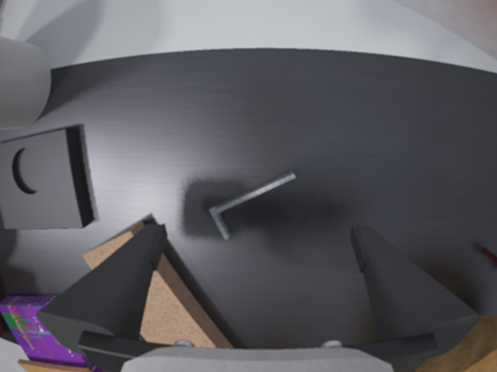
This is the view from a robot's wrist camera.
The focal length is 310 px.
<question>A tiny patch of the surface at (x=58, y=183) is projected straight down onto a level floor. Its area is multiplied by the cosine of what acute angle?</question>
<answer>0°.</answer>
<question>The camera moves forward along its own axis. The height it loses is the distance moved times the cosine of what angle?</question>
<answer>13°.</answer>
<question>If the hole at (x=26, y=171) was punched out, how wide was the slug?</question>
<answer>2.7 cm.</answer>
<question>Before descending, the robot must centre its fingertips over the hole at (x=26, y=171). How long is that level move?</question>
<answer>13.1 cm.</answer>
